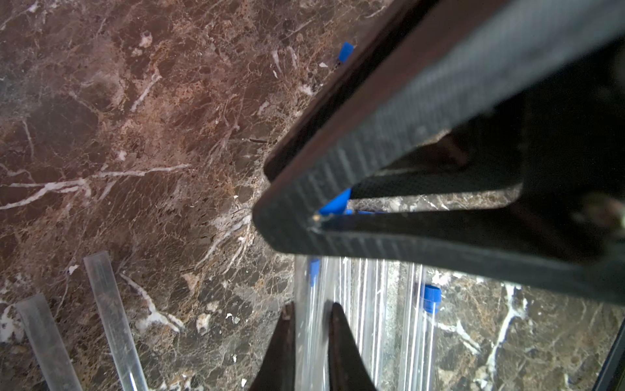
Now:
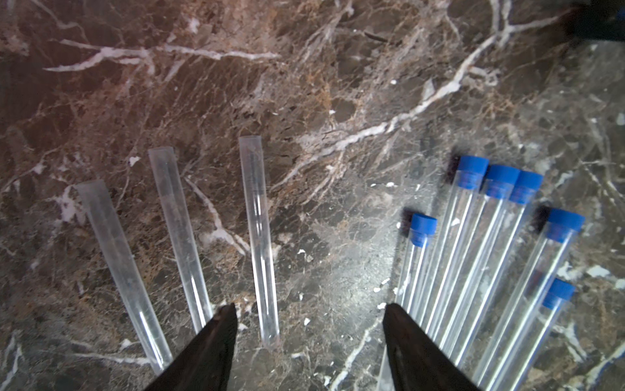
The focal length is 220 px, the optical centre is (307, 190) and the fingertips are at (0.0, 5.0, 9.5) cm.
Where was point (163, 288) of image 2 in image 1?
[102, 386]
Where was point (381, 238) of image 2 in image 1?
[292, 287]
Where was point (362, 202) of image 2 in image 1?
[271, 260]
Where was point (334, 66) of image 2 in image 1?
[232, 164]
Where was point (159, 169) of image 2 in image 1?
[94, 272]
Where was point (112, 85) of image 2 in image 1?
[53, 211]
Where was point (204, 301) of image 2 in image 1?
[143, 389]
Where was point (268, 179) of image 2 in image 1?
[192, 259]
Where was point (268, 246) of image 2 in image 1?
[199, 317]
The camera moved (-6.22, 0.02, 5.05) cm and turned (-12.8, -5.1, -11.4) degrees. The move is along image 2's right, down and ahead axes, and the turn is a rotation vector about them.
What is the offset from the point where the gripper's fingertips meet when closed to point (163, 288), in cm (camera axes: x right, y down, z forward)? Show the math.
In image 1: (102, 386)
Lens distortion: small
Corrected for the turn = (102, 386) rotated by (12.8, 5.1, 11.4) degrees = (135, 270)
Parallax in x = 135 - 163 = -28 px
Pixels from centre = 135 - 307 = -172 px
Depth = (focal length · move right - pixels from centre · move ahead) / parallax = (220 · (-6.22) - (-172) · 5.05) / (-28) = (-1368.4 - (-868.6)) / (-28) = -499.8 / (-28) = 17.9 cm
Right of the camera ≈ -11.8 cm
Down from the camera ≈ 7.5 cm
Offset = (right, down, depth) - fingertips = (-11.8, 7.5, 17.9) - (0.0, 5.0, 9.5) = (-11.8, 2.5, 8.4) cm
Would the fingertips close on that exact spot? no
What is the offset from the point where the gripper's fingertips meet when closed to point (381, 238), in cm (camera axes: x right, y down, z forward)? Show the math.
In image 1: (292, 287)
Lens distortion: small
Corrected for the turn = (292, 287) rotated by (12.8, 5.1, 11.4) degrees = (299, 230)
Parallax in x = 299 - 381 = -82 px
Pixels from centre = 299 - 307 = -8 px
Depth = (focal length · move right - pixels from centre · move ahead) / parallax = (220 · (-6.22) - (-8) · 5.05) / (-82) = (-1368.4 - (-40.4)) / (-82) = -1328 / (-82) = 16.2 cm
Right of the camera = (x - centre x) · depth / focal length = (381 - 307) · 16.2 / 220 = 5.4 cm
Down from the camera = (y - centre y) · depth / focal length = (238 - 190) · 16.2 / 220 = 3.5 cm
Offset = (right, down, depth) - fingertips = (5.4, 3.5, 16.2) - (0.0, 5.0, 9.5) = (5.4, -1.5, 6.7) cm
Would the fingertips close on that exact spot? no
